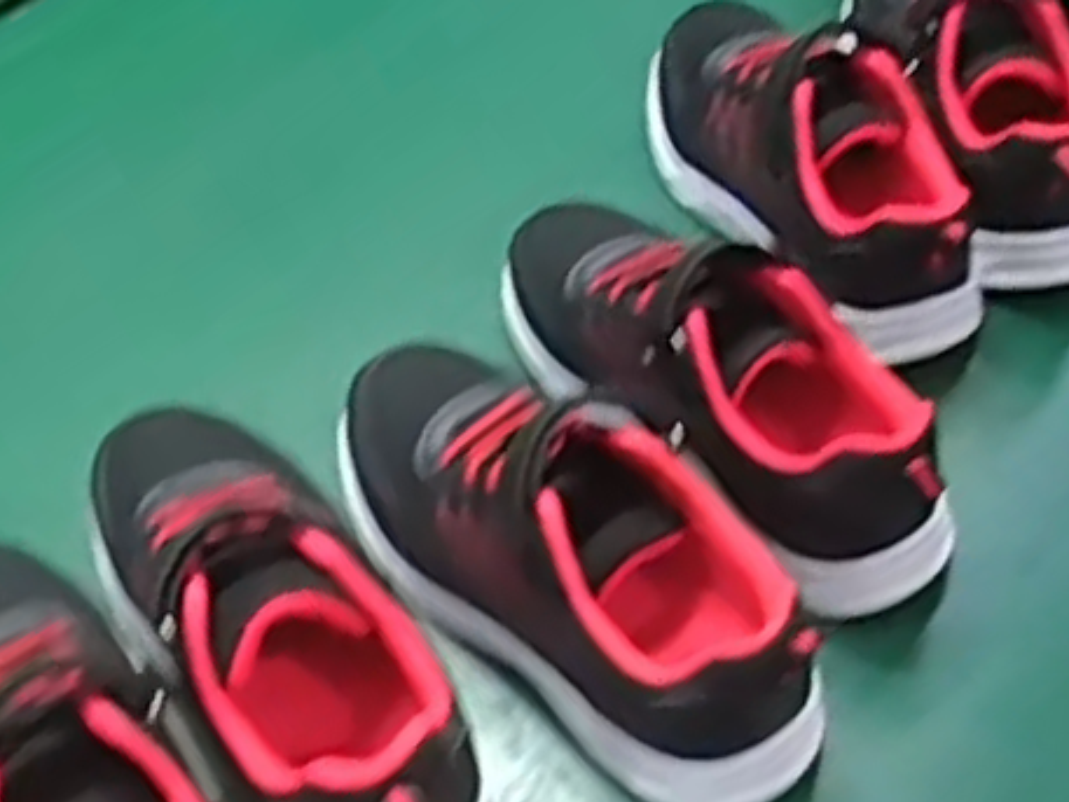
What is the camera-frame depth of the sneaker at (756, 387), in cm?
59.4
